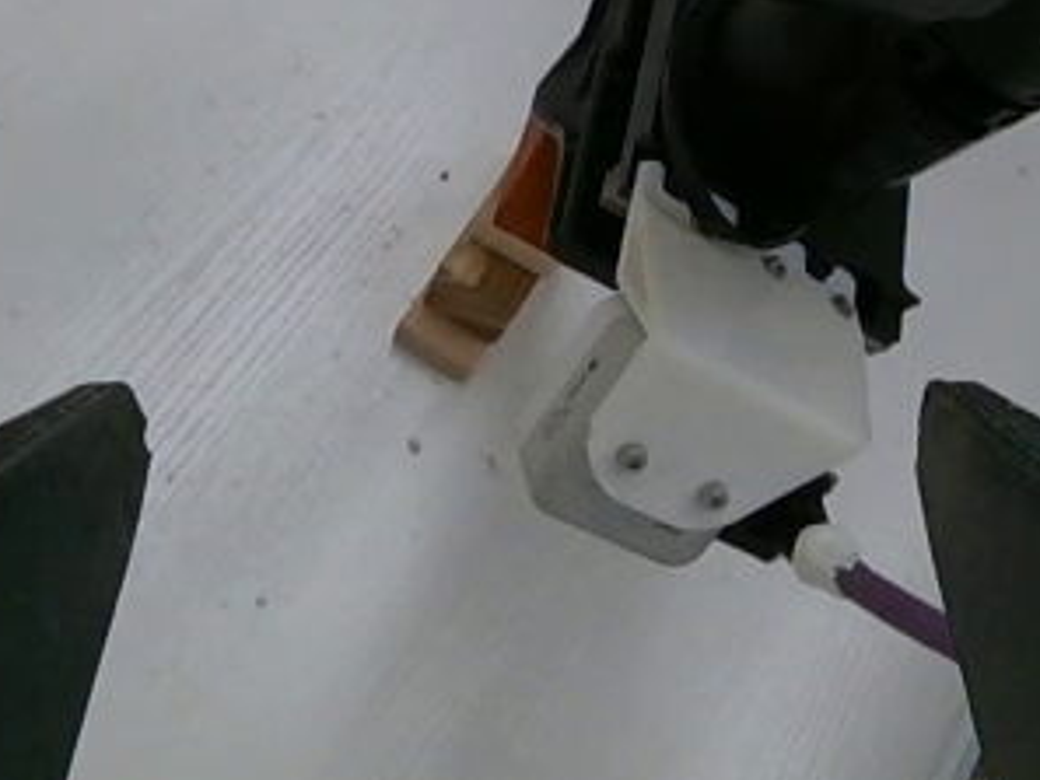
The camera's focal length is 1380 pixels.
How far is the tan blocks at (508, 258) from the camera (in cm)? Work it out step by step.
Actual span ≈ 2.9 cm
Endpoints: (463, 229), (540, 278)
Span in the image = √((540 - 463)² + (278 - 229)²) = 91 px
Distance from the camera = focal length · actual span / span in the image = 1380 · 2.9 / 91 = 44.0 cm
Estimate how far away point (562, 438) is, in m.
0.265
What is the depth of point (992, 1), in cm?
22.3
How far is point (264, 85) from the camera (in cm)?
49.6
